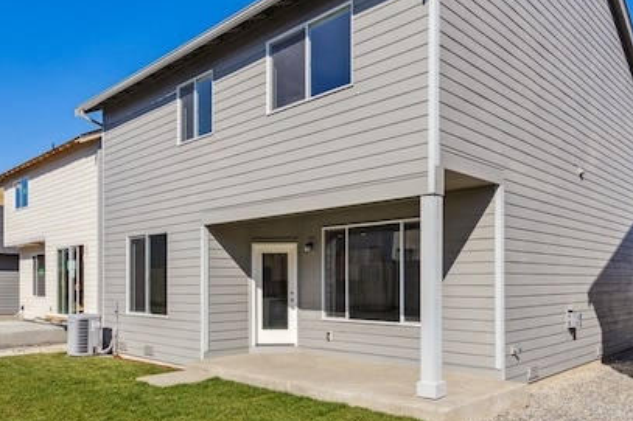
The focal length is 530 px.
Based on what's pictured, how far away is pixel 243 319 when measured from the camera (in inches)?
380

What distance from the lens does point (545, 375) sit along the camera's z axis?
7.99 m

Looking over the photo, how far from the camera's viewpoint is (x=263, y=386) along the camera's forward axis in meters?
7.41

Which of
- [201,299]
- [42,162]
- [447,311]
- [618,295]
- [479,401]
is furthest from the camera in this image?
[42,162]

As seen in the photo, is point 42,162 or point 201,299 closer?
point 201,299

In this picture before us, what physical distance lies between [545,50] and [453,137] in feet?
11.5

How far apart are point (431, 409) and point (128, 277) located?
762cm

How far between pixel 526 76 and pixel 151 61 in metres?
6.66

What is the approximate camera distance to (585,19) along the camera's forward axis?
33.5 ft

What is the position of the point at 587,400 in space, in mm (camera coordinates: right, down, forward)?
(3573, 2518, 7012)

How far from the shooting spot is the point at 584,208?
383 inches

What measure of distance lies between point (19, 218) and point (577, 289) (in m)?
16.4

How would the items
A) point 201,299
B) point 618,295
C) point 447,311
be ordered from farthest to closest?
point 618,295 > point 201,299 > point 447,311

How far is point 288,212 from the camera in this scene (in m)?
7.82

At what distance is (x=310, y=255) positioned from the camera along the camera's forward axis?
9634 millimetres

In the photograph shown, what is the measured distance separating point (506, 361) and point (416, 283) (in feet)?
5.41

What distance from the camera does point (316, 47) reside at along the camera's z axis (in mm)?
7810

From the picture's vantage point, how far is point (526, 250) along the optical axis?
773 centimetres

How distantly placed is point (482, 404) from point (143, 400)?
4.28 metres

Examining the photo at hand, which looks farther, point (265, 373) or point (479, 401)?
point (265, 373)

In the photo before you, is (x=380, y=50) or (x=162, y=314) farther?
(x=162, y=314)

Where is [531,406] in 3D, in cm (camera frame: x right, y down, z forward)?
(269, 247, 664)

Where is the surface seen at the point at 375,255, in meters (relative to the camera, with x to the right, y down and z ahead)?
(0.94, 0.73, 8.53)
